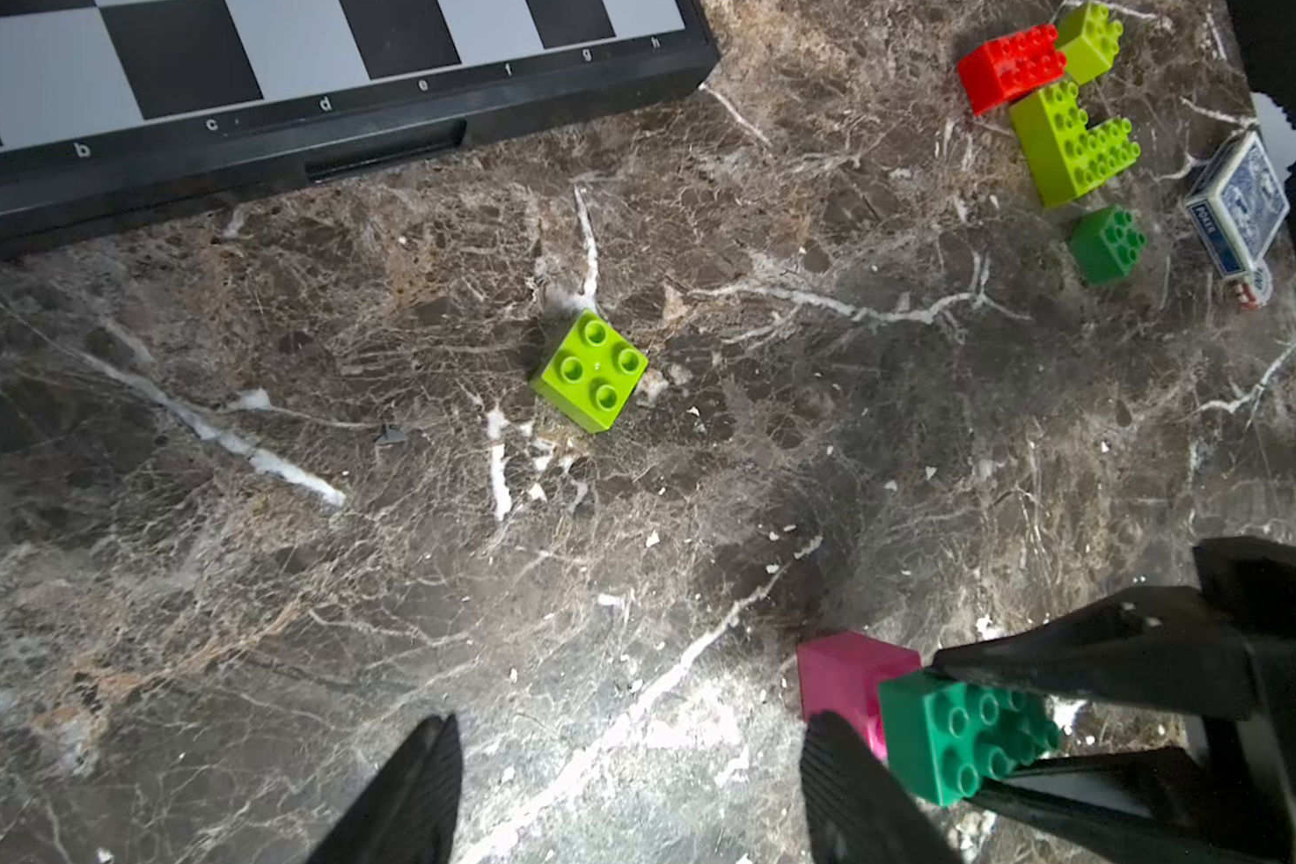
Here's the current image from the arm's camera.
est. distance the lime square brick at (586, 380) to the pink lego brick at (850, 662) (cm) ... 14.7
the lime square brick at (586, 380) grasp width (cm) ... 3.2
